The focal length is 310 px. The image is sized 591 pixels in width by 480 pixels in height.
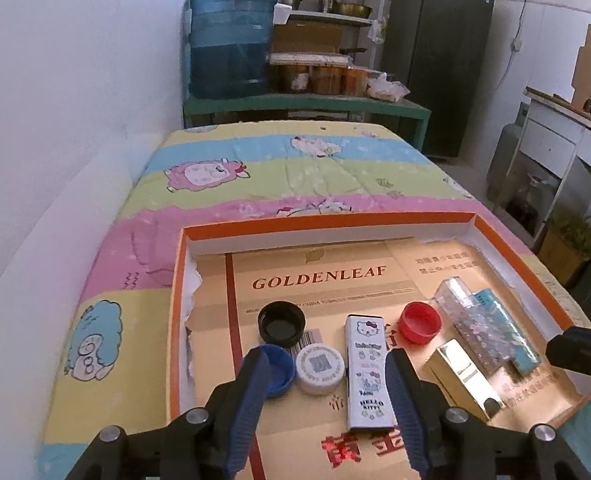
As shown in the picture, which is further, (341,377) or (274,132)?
(274,132)

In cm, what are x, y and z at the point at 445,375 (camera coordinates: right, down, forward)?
(9.5, 8.5, 16.5)

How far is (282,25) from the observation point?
84.5cm

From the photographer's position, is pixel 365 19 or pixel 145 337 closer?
pixel 145 337

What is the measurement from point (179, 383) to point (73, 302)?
15.2 centimetres

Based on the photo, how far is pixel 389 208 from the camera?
35.4cm

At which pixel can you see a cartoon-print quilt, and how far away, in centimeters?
(283, 173), 41.7 centimeters

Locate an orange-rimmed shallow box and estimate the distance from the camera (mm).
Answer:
[333, 219], 272 mm

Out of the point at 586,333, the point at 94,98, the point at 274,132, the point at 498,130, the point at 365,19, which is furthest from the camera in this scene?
the point at 498,130

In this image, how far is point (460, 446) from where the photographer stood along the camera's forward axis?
0.05 meters

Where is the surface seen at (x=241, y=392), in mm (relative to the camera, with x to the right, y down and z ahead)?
(-18, 46, 86)

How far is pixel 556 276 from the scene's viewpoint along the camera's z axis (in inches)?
38.17

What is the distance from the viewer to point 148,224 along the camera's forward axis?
307 millimetres

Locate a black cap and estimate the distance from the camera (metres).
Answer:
[281,324], 0.196 metres

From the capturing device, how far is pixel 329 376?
0.16 metres

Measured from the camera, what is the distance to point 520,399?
0.501 ft

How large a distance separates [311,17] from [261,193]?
1.89m

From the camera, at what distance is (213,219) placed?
12.41 inches

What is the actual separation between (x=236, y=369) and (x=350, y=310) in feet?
0.30

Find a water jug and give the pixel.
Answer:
[230, 43]

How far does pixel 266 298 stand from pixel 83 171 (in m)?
0.23
